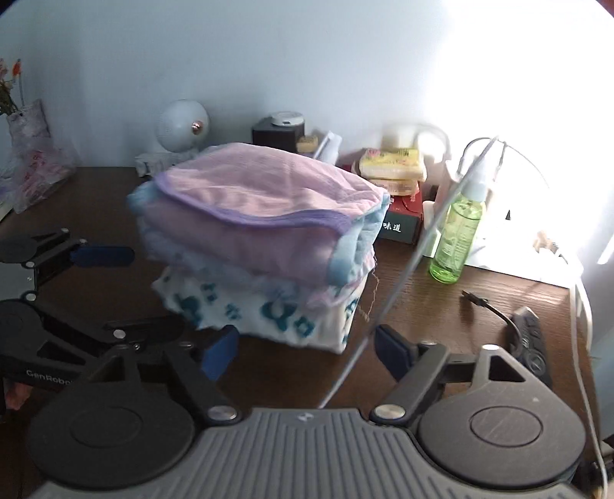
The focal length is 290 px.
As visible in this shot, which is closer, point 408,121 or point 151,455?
point 151,455

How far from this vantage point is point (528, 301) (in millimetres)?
231

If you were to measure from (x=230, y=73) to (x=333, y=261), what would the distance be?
0.321 m

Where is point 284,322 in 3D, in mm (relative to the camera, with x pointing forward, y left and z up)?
(185, 16, -40)

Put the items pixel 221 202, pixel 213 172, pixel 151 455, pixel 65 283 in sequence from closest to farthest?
pixel 151 455, pixel 221 202, pixel 213 172, pixel 65 283

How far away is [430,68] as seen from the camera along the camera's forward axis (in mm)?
235

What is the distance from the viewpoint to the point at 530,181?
26.9 cm

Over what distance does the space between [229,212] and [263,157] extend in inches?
2.68

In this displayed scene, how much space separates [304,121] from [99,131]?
467mm

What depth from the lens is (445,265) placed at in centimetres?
23.6

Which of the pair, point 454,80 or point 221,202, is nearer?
point 221,202

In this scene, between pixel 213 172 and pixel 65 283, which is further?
pixel 65 283

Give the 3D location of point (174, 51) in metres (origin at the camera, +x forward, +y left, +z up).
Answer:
(0.301, 0.198, 0.310)

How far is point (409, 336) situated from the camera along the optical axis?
0.217 meters

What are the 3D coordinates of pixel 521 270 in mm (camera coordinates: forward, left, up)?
(260, -242, -9)

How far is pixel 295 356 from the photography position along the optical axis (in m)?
0.206

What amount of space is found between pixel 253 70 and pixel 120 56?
28.0cm

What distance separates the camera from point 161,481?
33 millimetres

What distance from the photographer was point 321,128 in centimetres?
32.8

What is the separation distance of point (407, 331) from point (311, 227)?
0.130 metres

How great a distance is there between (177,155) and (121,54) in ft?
0.813

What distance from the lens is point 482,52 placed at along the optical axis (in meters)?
0.199

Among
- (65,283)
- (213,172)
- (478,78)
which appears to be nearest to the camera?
(213,172)
